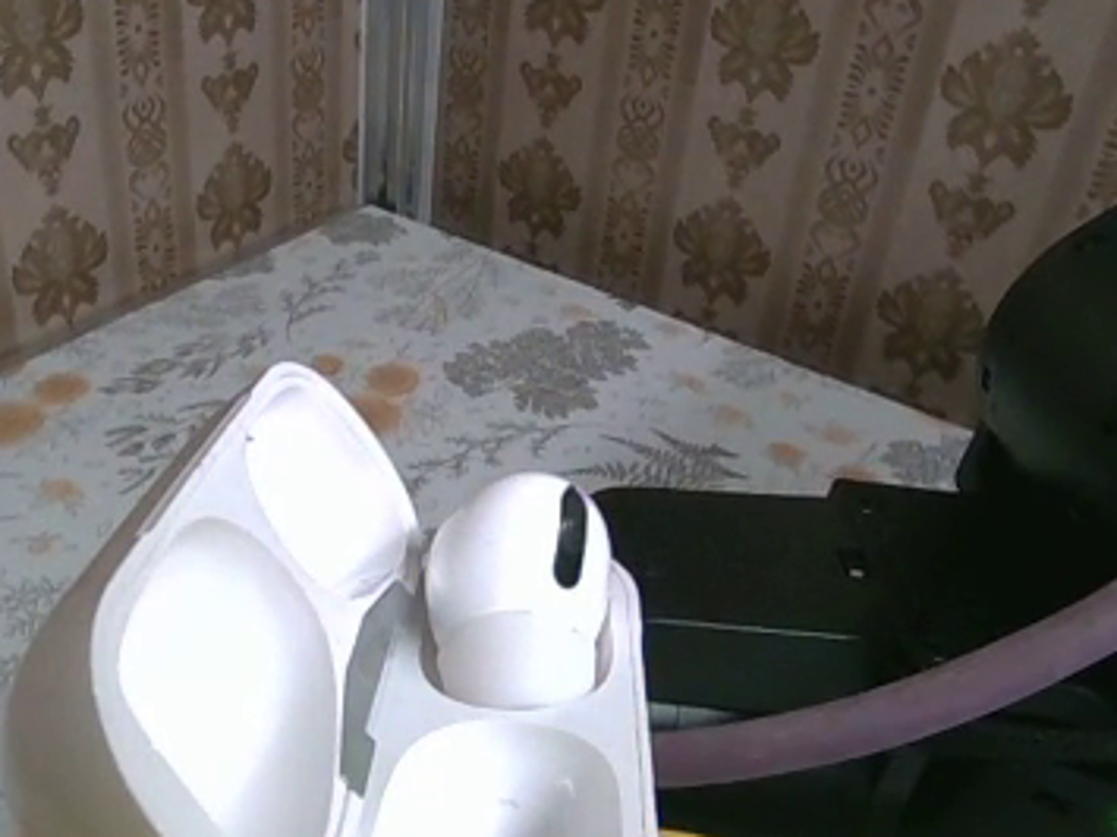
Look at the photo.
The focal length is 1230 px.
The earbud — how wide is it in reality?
0.014 m

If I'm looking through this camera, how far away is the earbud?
0.093 m

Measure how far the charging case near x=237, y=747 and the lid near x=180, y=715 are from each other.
0.005 m

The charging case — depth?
0.071 m

